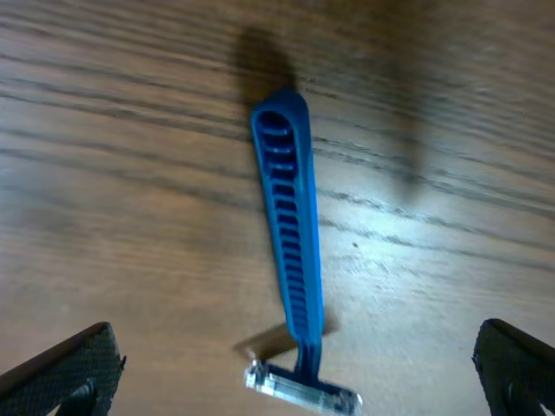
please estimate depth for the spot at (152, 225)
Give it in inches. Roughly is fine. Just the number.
4
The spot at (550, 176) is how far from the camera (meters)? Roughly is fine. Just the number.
0.10
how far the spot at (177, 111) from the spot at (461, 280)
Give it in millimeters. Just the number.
103
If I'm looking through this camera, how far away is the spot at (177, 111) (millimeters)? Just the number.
84
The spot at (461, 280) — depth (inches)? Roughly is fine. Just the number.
5
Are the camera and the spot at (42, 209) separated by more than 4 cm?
yes
